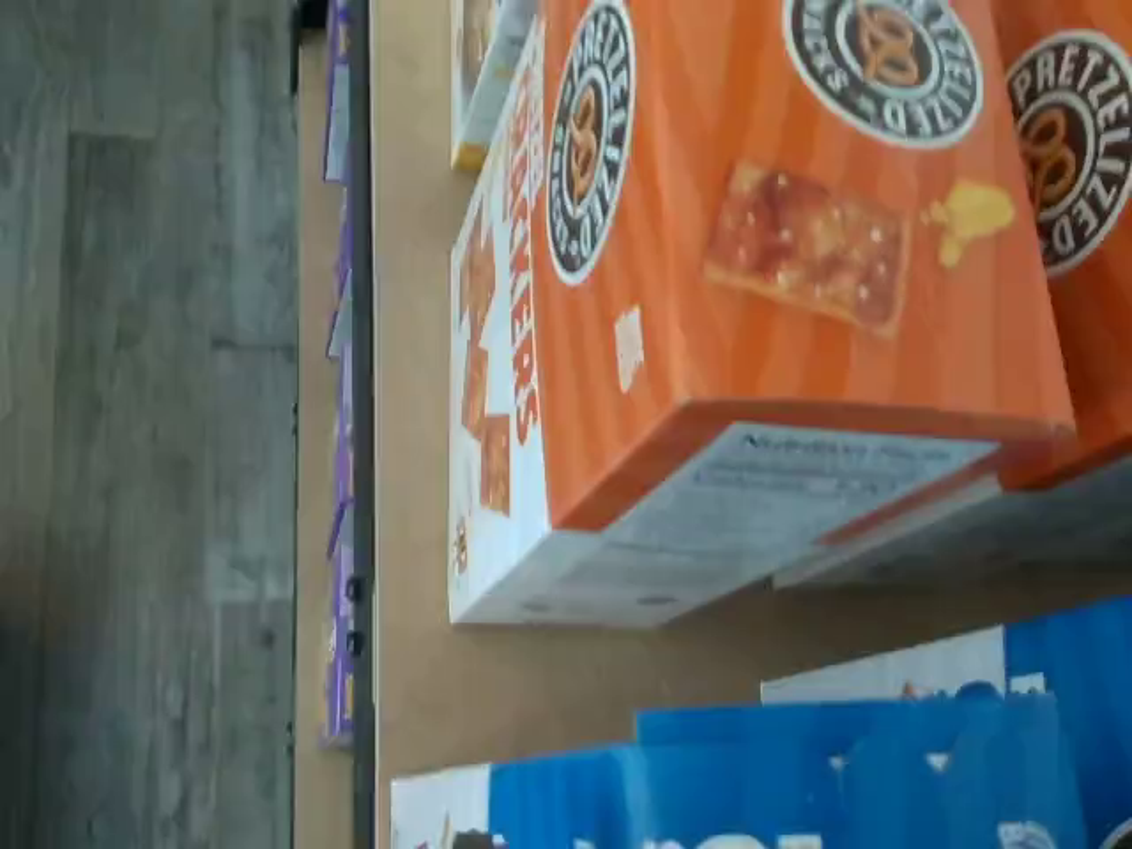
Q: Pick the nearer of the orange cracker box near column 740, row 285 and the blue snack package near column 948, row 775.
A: That's the blue snack package.
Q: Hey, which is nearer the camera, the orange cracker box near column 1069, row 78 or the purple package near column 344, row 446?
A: The orange cracker box, by the look of it.
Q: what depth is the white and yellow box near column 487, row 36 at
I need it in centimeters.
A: That's 34.1 centimeters.
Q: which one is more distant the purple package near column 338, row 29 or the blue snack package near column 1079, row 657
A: My answer is the purple package.
